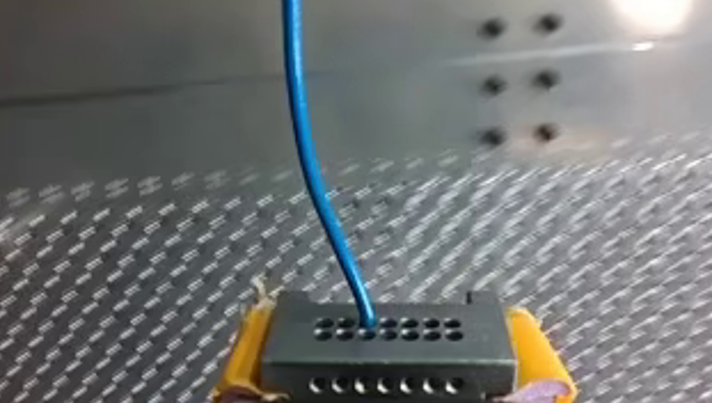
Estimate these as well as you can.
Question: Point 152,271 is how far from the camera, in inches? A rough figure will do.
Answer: 17 inches

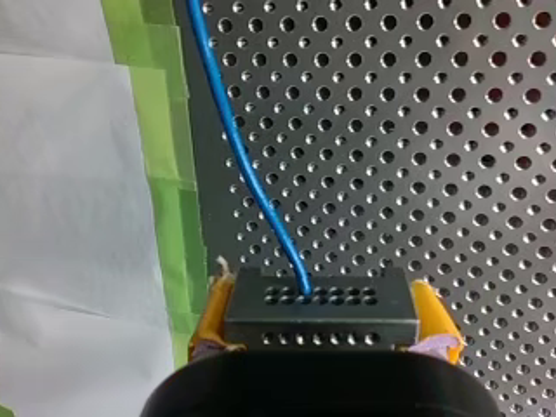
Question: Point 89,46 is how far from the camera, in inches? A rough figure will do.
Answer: 14 inches

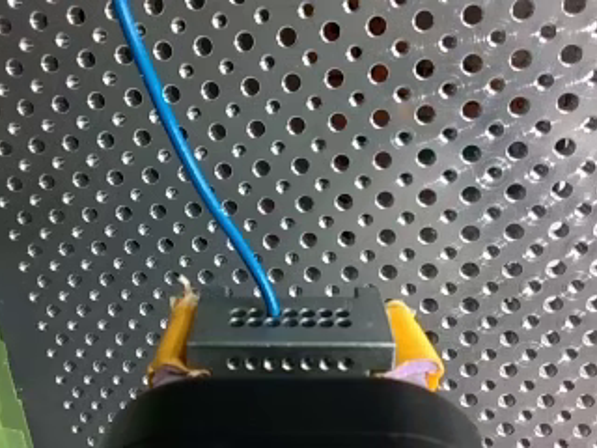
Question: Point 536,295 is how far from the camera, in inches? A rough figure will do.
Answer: 11 inches

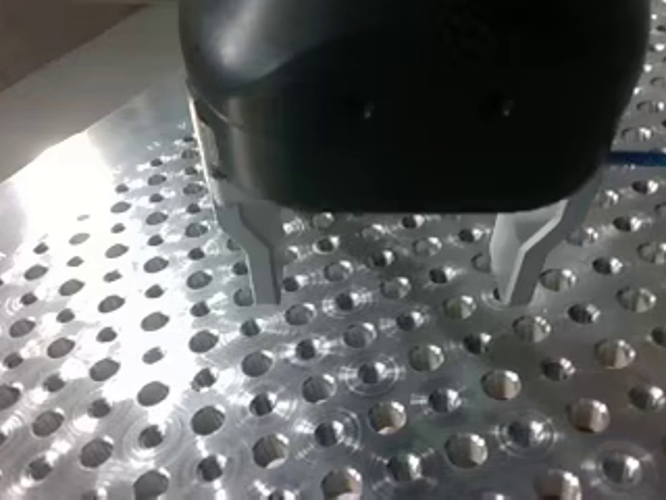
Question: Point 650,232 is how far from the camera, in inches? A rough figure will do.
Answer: 7 inches

